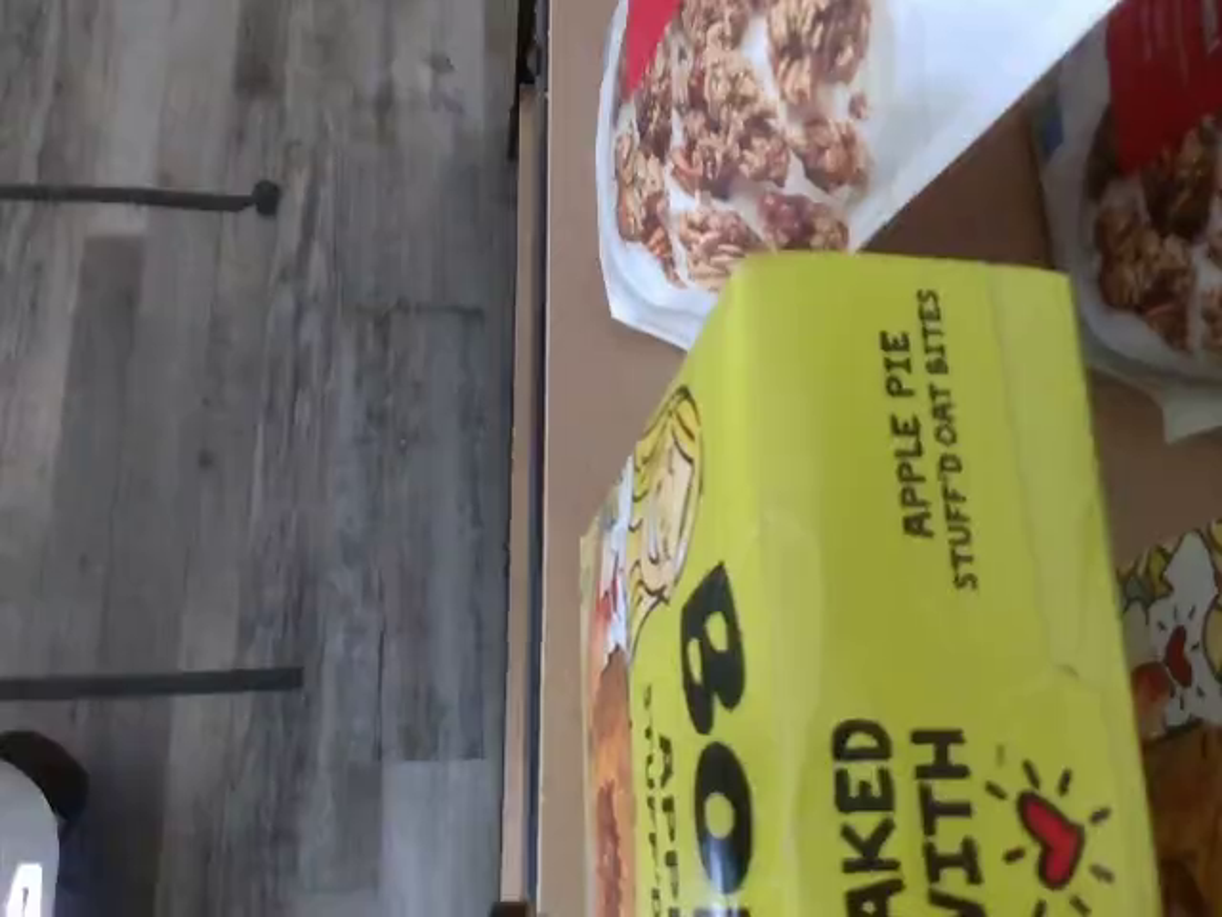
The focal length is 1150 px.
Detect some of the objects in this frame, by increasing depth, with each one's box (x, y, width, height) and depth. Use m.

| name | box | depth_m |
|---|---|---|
| colorful snack box | [580, 254, 577, 663] | 0.138 |
| white granola bag | [596, 0, 519, 348] | 0.240 |
| white granola bag | [1035, 0, 187, 439] | 0.300 |
| black metal rod | [0, 667, 304, 34] | 0.979 |
| black metal rod | [0, 180, 281, 36] | 1.125 |

